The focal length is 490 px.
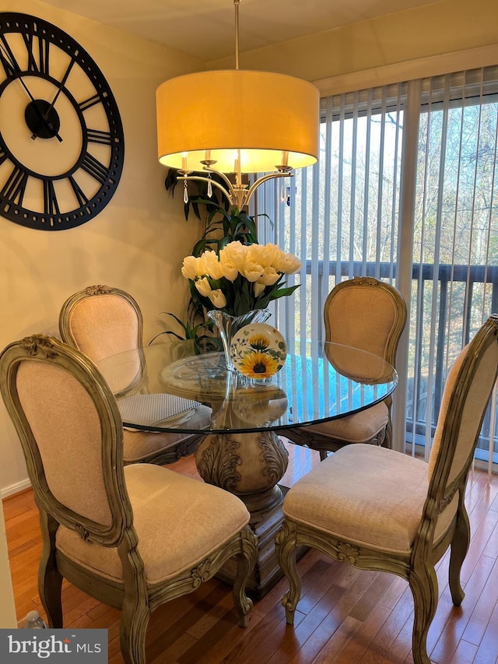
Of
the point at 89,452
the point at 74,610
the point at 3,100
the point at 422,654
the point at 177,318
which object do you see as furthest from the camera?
the point at 177,318

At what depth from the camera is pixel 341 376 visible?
6.68 feet

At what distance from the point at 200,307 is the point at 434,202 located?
1.73 meters

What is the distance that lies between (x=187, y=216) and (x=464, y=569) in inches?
105

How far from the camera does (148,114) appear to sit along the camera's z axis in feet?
10.3

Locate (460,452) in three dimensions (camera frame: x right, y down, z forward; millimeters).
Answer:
(612, 349, 1427)

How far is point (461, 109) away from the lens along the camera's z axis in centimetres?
254

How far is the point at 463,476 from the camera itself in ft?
5.09

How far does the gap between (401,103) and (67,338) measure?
217cm

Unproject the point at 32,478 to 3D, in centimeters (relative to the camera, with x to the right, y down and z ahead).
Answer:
(-63, 43, 144)

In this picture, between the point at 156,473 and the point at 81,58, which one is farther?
the point at 81,58

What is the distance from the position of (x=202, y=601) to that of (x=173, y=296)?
82.7 inches

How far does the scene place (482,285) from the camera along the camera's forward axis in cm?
261

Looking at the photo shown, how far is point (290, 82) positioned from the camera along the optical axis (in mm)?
1806

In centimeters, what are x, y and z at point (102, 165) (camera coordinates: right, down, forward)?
(-86, -98, 289)

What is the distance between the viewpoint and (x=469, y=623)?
5.65 ft

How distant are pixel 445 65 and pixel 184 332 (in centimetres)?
228

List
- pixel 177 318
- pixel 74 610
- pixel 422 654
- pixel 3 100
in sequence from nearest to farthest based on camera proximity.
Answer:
pixel 422 654, pixel 74 610, pixel 3 100, pixel 177 318

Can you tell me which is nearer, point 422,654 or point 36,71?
point 422,654

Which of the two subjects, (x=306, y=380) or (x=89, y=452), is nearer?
(x=89, y=452)

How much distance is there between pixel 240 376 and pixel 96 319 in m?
0.90

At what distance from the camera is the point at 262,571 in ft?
6.19

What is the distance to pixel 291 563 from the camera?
167 cm
